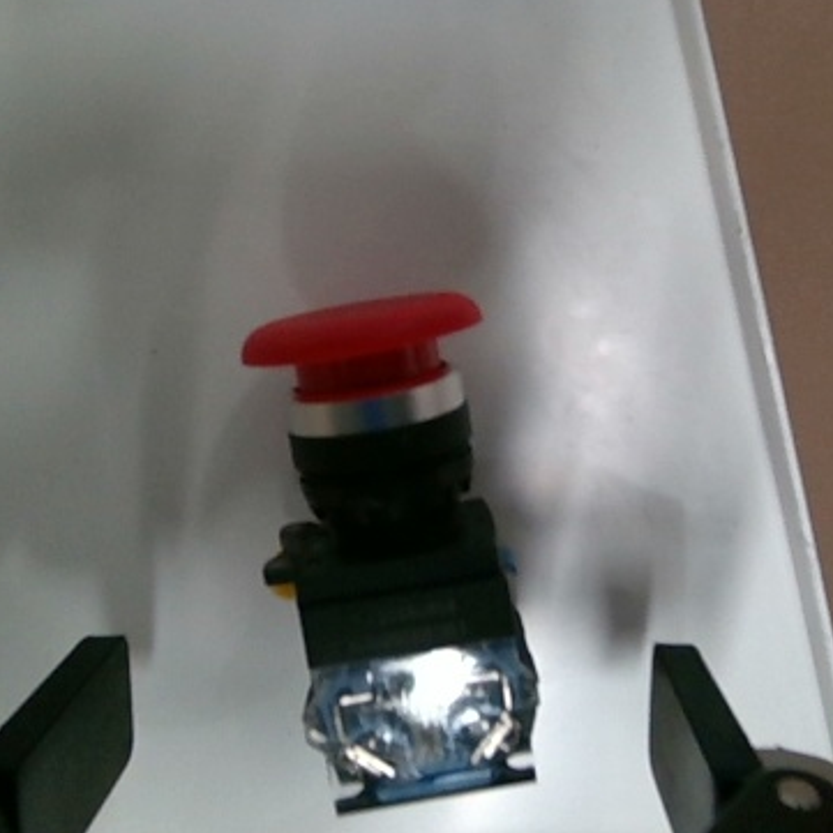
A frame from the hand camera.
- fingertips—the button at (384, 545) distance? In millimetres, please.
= 37
